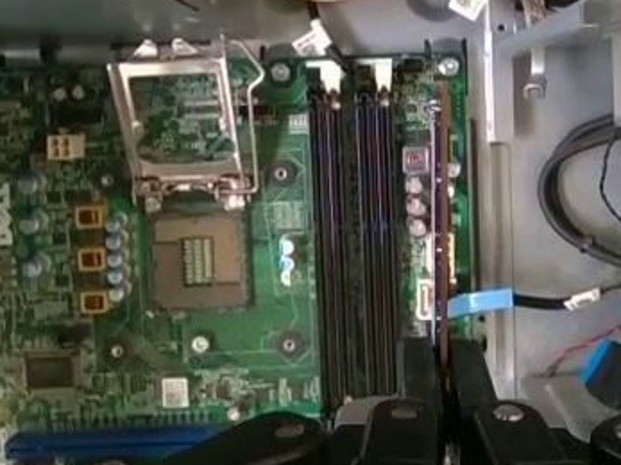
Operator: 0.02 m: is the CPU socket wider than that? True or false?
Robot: true
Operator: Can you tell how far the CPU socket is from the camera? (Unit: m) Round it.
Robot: It's roughly 0.30 m from the lens.
